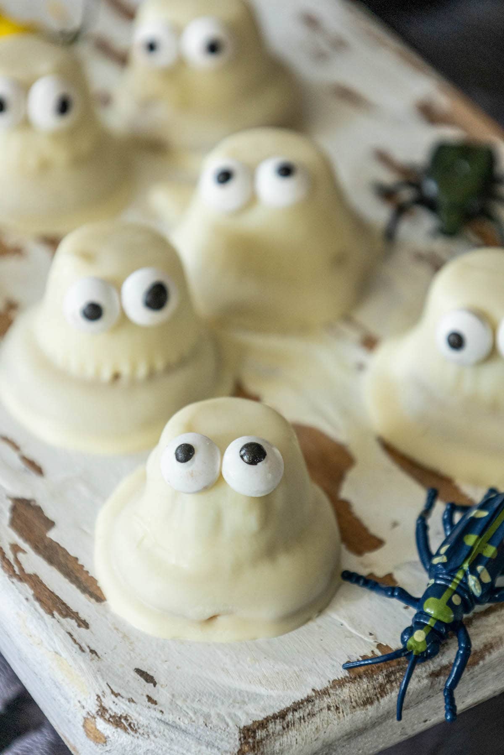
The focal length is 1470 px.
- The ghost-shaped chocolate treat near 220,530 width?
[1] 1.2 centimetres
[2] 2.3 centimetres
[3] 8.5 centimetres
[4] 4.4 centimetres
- [4]
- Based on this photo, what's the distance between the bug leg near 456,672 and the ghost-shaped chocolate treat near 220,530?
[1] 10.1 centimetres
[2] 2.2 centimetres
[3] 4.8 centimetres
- [3]
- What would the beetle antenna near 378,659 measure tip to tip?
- 1.2 centimetres
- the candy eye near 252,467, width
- 1.1 centimetres
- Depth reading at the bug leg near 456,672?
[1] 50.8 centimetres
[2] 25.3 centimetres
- [2]
